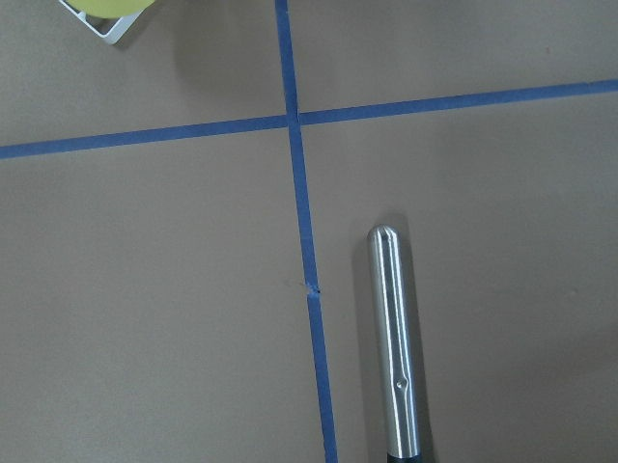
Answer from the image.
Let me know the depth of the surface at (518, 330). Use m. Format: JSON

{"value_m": 0.358}

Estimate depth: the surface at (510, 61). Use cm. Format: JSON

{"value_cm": 35.5}

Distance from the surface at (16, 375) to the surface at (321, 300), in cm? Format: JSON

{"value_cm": 25.1}

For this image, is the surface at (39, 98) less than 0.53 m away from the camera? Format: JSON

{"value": true}

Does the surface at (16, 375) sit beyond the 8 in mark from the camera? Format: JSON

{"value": true}

